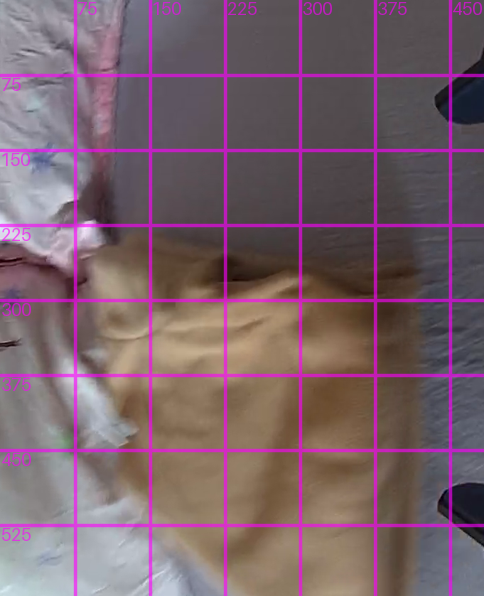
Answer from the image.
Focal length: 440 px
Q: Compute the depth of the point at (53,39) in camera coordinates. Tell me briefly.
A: Around 12.2 inches.
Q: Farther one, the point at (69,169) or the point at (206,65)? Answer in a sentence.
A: It would be the point at (69,169).
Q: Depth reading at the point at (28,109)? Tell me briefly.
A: Roughly 12.4 inches from the viewpoint.
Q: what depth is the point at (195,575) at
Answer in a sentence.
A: It's roughly 14.2 inches from the lens.
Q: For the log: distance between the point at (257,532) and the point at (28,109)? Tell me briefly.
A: Close to 13.8 inches.
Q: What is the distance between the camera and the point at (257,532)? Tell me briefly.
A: 7.8 inches or so.
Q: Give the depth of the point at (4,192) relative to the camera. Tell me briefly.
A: Estimated at 13.0 inches.
